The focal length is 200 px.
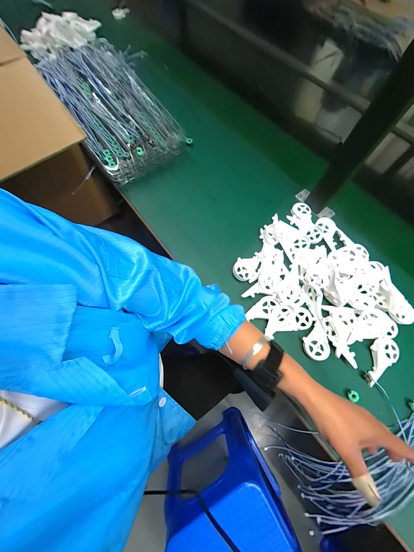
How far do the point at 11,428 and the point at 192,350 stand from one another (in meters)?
0.54

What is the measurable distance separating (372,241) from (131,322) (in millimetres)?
612

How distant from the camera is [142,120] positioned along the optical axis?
1.574 feet

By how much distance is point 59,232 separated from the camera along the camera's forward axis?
186 mm

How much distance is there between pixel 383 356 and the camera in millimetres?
382

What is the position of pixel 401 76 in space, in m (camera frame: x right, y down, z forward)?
(0.249, -0.255, 0.262)

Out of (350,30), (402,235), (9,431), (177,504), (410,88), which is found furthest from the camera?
(350,30)

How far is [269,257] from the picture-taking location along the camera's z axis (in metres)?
0.44

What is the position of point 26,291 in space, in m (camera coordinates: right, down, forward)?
(-0.136, 0.011, 0.154)

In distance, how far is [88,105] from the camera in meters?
0.45

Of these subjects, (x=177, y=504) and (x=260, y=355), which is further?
(x=177, y=504)

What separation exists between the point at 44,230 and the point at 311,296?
0.44 metres

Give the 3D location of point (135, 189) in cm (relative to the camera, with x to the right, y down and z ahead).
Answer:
(-17.5, -21.2, 50.0)

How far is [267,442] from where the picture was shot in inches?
39.17

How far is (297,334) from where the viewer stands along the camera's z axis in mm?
405

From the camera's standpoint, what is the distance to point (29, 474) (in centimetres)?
14.2

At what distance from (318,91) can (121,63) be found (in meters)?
1.10

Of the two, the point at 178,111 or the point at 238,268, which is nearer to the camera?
the point at 238,268

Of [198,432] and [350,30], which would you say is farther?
[198,432]

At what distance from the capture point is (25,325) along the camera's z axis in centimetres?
15.6

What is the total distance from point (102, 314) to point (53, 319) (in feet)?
0.18

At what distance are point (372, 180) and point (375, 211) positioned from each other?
0.74 m

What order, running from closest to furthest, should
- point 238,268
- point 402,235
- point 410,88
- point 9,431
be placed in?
point 9,431
point 410,88
point 238,268
point 402,235
